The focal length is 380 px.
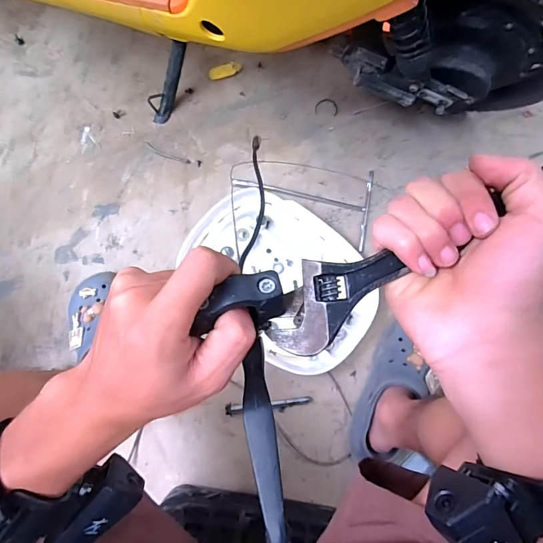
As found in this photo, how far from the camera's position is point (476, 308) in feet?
0.63

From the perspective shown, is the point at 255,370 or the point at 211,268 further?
the point at 255,370

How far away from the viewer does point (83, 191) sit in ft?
2.52

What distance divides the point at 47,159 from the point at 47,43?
0.957 ft

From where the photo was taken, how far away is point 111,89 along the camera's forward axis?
83.2 centimetres

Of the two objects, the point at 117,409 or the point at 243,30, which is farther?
the point at 243,30

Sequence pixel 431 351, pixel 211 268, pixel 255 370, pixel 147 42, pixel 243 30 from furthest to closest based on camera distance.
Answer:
pixel 147 42 → pixel 243 30 → pixel 255 370 → pixel 431 351 → pixel 211 268

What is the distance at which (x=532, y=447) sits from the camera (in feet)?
0.63

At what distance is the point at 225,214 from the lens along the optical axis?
745 millimetres

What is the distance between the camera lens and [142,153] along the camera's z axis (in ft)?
2.61

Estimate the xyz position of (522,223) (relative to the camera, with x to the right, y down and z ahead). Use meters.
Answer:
(0.126, -0.024, 0.191)

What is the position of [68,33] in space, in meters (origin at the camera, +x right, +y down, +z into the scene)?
(-0.455, -0.533, 0.858)

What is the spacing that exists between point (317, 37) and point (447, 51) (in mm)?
210

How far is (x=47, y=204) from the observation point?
0.75 meters

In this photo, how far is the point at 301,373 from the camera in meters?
0.66

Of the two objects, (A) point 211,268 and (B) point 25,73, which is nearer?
(A) point 211,268

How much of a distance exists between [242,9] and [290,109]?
0.916ft

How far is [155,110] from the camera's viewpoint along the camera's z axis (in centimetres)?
80.6

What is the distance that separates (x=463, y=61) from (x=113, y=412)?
692 mm

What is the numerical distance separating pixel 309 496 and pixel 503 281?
0.59 meters

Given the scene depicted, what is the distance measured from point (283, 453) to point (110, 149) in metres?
0.69

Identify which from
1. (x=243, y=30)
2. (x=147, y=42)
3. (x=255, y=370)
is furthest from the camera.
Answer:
(x=147, y=42)

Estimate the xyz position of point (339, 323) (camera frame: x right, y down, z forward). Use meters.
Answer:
(0.039, 0.030, 0.223)
